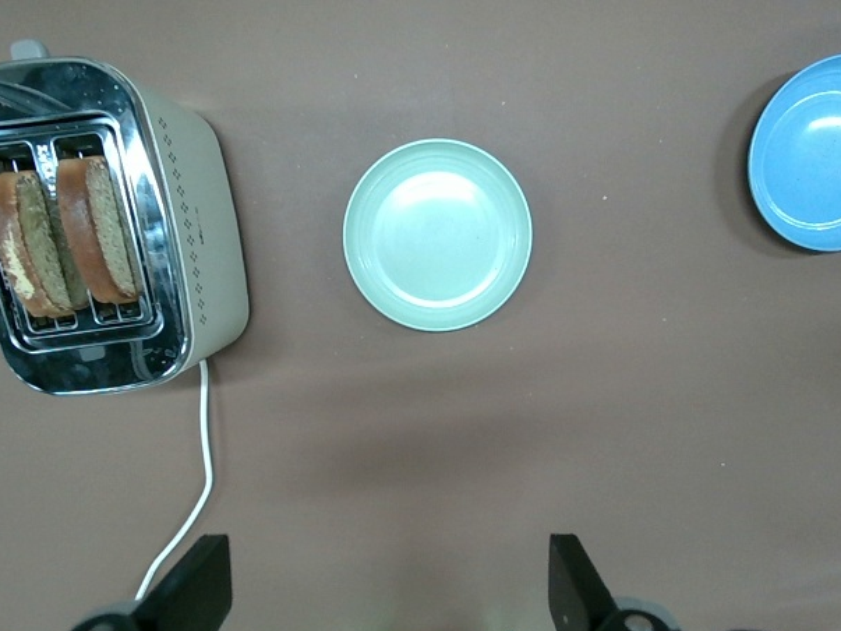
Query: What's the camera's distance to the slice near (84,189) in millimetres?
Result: Approx. 371 millimeters
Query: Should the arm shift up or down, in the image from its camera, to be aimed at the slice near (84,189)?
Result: Up
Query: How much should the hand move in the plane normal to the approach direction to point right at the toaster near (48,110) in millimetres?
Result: Left: 262 millimeters, then up: 208 millimeters
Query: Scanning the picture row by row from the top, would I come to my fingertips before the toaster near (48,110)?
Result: No
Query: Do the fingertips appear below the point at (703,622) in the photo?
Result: No
